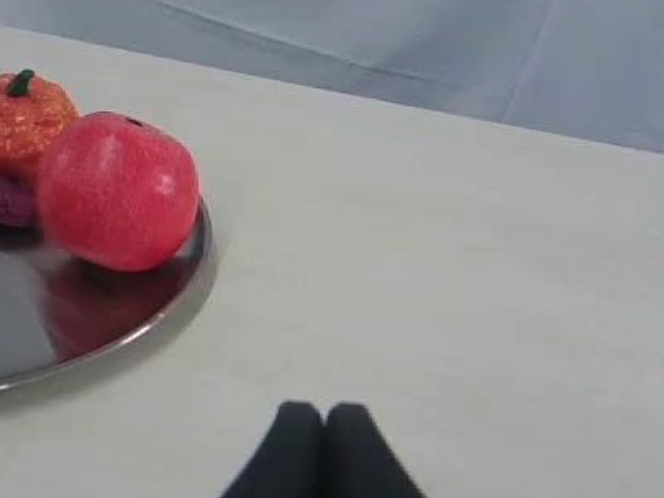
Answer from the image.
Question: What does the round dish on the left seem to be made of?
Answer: It seems to be made of shiny metal.

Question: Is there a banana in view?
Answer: No, there isn't.

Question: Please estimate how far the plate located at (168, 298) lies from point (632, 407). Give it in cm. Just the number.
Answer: 23.7

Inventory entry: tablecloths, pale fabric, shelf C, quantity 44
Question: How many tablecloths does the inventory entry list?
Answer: The entry lists 44 tablecloths.

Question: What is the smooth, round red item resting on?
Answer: A shiny round plate.

